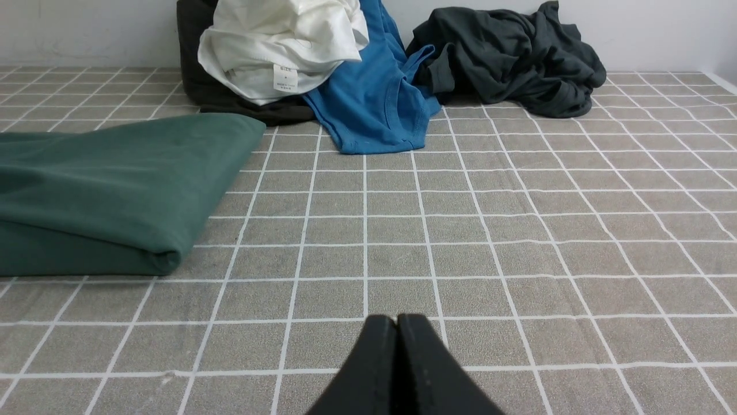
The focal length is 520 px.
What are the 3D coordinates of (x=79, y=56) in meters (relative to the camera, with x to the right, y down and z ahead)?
(-0.421, -0.225, 0.736)

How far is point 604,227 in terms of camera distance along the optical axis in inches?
17.01

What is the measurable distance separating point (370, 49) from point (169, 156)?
0.281m

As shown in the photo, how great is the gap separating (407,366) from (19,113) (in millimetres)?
697

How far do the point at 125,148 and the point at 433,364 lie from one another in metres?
0.449

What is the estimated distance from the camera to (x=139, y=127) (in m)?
0.497

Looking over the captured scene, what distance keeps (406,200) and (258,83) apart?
233mm

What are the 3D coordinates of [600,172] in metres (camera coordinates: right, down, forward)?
(0.215, -0.044, 0.510)

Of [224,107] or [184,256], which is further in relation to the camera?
[224,107]

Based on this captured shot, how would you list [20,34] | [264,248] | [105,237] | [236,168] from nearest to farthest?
[105,237] < [264,248] < [236,168] < [20,34]

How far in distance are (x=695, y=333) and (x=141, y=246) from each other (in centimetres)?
36.2

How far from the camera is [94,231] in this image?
0.345m

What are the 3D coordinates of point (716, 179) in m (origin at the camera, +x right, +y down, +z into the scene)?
(0.321, -0.036, 0.499)

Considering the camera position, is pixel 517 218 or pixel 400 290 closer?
pixel 400 290

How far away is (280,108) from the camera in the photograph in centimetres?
58.7

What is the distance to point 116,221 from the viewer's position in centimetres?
34.8

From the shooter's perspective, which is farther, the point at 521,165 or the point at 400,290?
the point at 521,165

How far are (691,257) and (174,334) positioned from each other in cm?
37.5

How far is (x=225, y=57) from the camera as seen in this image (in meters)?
0.580

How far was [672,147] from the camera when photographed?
555 millimetres

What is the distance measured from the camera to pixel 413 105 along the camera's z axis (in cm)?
57.7

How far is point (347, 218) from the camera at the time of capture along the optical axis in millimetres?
440

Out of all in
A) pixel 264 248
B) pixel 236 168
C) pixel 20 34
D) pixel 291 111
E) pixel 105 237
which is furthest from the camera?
pixel 20 34
